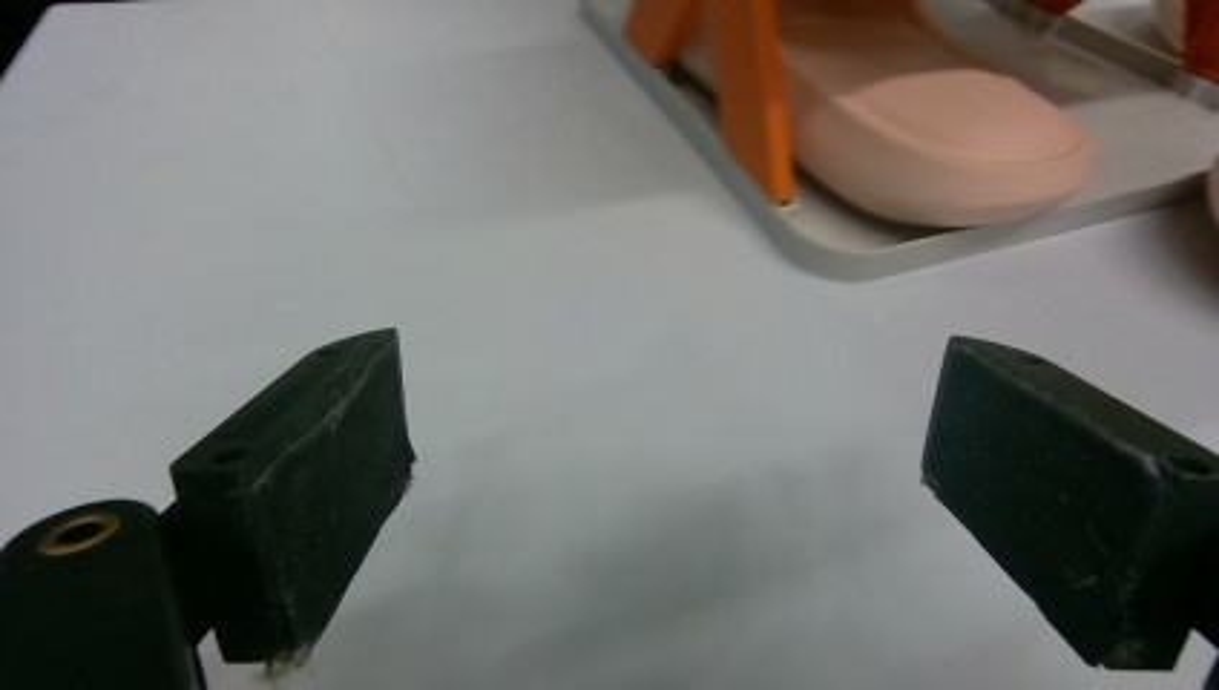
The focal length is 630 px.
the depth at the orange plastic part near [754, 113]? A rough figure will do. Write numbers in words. twenty centimetres
